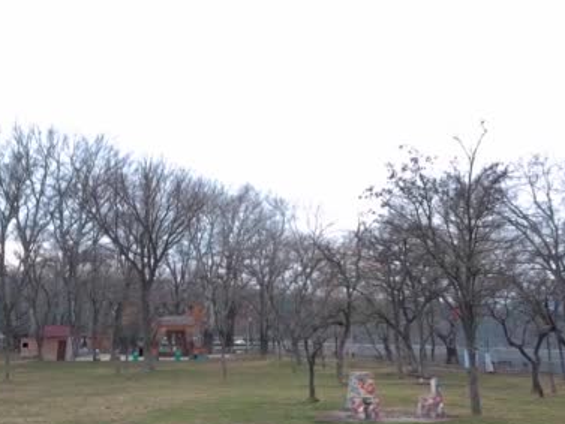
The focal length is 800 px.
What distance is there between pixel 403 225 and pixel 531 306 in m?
7.15

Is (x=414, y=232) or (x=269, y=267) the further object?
(x=269, y=267)

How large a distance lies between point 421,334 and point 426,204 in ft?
37.9

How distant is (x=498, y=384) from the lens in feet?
117

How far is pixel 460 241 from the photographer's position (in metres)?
24.8

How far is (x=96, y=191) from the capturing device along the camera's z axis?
4596 centimetres

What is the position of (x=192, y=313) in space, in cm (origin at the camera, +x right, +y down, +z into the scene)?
(-722, 823, 6520)

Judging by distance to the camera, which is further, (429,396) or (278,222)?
(278,222)

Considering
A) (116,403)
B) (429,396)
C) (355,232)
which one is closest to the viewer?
(429,396)

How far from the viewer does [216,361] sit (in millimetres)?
54105

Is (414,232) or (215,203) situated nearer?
(414,232)

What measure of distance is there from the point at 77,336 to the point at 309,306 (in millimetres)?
20258

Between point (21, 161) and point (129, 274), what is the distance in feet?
34.1

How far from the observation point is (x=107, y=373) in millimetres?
41633

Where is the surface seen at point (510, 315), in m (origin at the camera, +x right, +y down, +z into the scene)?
(13.16, 5.98, 45.49)

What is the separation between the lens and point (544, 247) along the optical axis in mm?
42464

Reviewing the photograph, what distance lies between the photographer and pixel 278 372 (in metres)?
42.7

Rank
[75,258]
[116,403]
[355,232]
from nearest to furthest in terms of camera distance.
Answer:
[116,403] < [355,232] < [75,258]

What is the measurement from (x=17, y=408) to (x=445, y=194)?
14.3 meters

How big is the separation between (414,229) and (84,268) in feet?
152

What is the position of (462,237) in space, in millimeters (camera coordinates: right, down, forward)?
(5384, 763, 23688)

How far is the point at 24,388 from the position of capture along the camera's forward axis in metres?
32.2

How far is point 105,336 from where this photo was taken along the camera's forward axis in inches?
2845
